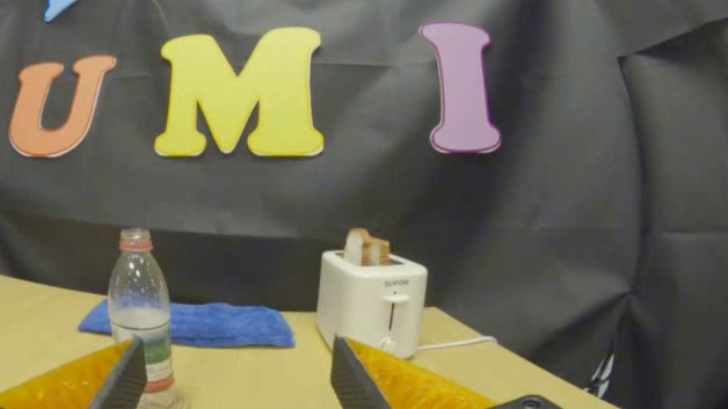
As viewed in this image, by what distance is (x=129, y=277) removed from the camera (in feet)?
0.920

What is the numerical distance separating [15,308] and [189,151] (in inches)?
20.71

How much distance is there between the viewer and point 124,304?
0.272 m

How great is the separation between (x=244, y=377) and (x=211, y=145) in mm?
517

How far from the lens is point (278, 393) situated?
40.6 cm

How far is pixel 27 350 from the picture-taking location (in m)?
0.322

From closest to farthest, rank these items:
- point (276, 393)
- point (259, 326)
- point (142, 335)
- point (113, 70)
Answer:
point (142, 335) < point (276, 393) < point (259, 326) < point (113, 70)

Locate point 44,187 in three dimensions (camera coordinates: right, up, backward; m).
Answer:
(-0.755, 0.038, -0.648)

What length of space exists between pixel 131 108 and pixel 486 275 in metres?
0.882

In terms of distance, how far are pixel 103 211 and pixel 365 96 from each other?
633 millimetres

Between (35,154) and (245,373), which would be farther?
(35,154)

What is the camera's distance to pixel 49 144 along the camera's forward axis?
65.9cm

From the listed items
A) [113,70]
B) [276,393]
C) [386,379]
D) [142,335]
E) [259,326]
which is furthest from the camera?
[113,70]

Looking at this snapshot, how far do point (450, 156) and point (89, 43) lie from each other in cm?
97.1

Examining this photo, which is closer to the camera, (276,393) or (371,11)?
(276,393)

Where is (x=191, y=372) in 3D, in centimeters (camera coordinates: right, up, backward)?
(-21.2, -26.6, -41.8)

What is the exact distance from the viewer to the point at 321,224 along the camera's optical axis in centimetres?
71.4

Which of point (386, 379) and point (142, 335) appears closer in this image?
point (386, 379)

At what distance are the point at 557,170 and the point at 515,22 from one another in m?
0.389

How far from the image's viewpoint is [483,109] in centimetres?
71.5

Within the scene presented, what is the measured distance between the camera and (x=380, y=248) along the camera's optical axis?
1.922 ft

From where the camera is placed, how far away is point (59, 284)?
25.89 inches

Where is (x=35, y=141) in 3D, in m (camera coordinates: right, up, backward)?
(-0.816, 0.177, -0.654)
